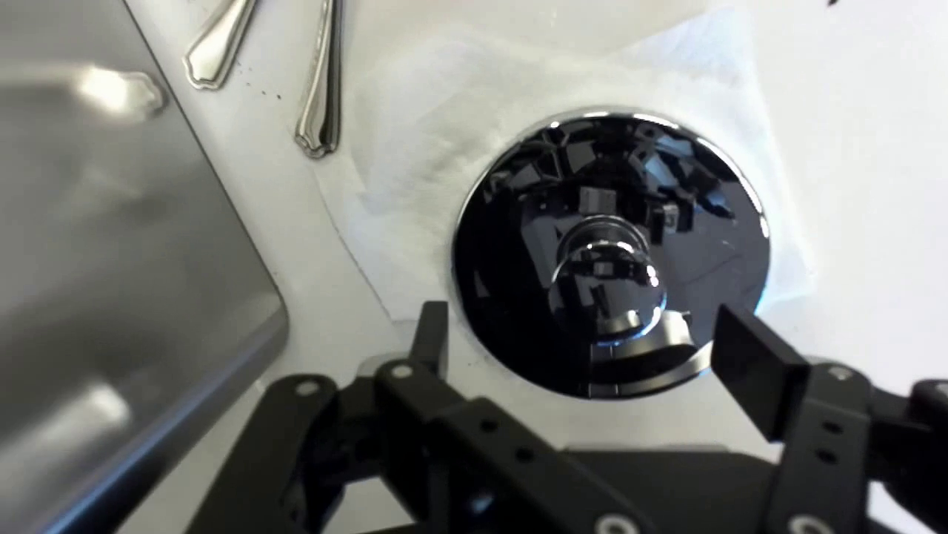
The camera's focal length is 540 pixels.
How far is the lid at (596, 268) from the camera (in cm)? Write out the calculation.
Physical size ≈ 12.9 cm
Edge pixels: (511, 370), (704, 140)
Size in the image = √((704 - 511)² + (370 - 140)²) = 300 px
Distance = focal length · physical size / size in the image = 540 · 12.9 / 300 = 23.2 cm
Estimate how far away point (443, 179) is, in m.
0.238
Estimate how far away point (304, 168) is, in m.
0.249
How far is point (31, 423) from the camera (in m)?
0.153
